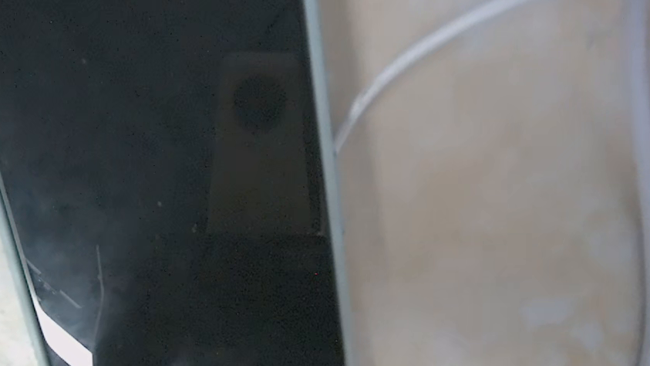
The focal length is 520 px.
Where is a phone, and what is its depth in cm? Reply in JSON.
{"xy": [129, 25], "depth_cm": 10.8}
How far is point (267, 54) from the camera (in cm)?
10.9
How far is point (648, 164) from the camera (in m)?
0.123
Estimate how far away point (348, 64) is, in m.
0.116
